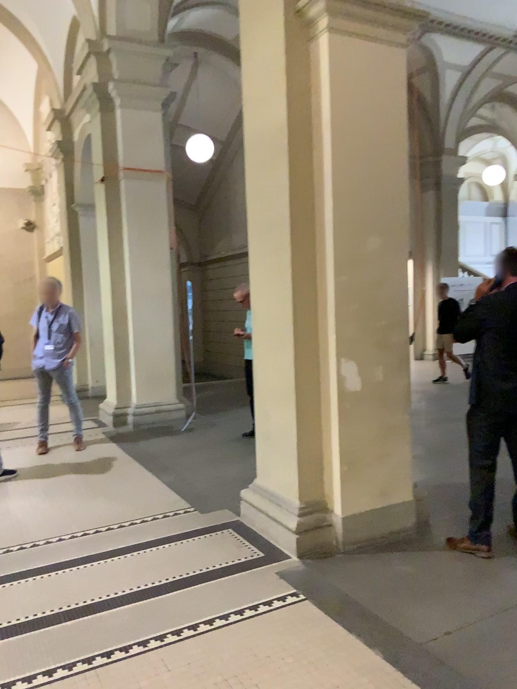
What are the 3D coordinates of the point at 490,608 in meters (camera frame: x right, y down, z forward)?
(1.11, 1.28, 2.76)

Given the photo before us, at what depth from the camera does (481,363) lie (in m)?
3.31

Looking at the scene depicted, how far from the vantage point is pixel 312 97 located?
3.32 metres

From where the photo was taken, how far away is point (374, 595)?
290 cm

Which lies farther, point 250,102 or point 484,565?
point 250,102

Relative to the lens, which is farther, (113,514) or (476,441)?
(113,514)

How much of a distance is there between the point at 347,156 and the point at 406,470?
1.98m

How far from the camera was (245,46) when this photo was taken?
3.67 metres

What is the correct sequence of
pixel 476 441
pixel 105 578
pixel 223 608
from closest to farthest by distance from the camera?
pixel 223 608
pixel 105 578
pixel 476 441

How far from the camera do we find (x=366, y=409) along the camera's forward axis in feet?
11.4

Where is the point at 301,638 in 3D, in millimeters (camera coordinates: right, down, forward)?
(185, 1301, 2527)

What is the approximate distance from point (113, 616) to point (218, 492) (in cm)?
179

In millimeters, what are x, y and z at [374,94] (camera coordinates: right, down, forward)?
(678, -1469, 3393)

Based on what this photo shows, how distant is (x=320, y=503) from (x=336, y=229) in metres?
1.68

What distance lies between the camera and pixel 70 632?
2.66 meters

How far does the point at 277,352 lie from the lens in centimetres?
357

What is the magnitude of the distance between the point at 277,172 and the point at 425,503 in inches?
98.4

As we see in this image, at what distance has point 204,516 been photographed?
403cm

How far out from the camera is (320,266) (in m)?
3.44

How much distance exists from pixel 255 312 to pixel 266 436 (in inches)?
31.7

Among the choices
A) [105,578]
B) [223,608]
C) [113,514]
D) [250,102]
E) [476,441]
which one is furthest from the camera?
[113,514]

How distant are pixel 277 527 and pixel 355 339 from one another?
4.21ft

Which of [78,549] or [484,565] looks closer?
[484,565]
